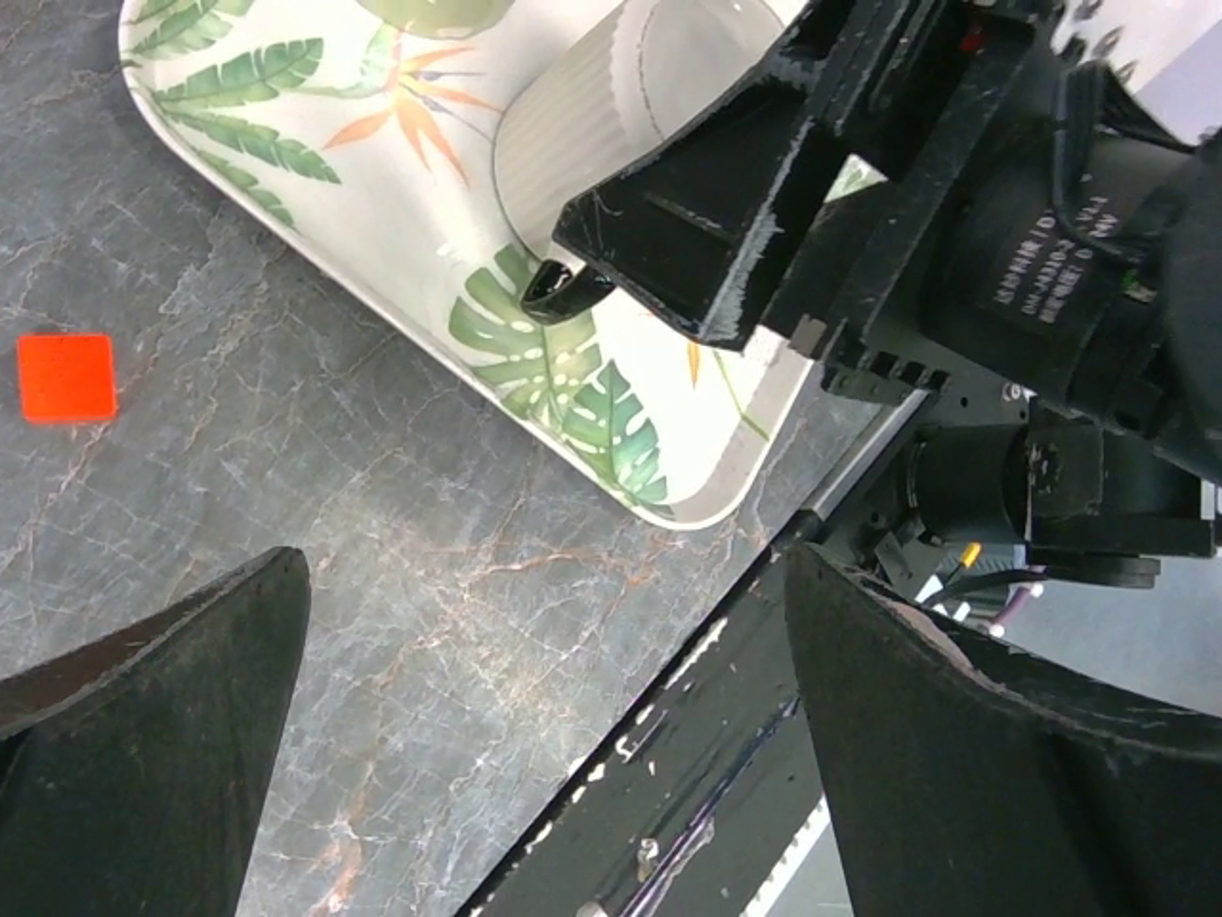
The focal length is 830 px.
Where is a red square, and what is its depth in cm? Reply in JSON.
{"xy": [65, 362], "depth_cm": 24.8}
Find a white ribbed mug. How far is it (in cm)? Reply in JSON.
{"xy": [655, 62], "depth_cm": 26.4}
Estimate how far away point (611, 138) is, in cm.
27.2
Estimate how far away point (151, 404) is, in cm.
28.2
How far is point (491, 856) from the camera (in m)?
0.335
